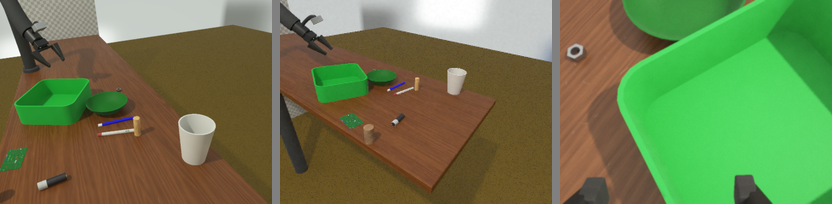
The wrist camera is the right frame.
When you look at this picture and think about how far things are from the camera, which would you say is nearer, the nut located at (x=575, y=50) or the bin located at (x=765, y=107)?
I'd say the bin.
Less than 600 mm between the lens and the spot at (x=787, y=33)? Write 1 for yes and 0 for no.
1
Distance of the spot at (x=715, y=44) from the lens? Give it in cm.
Maybe 27 cm.
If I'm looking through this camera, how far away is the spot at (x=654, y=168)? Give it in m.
The camera is 0.20 m from the spot at (x=654, y=168).
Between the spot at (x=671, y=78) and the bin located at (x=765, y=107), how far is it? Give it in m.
0.11 m
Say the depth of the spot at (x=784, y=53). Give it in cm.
Somewhere near 31 cm.
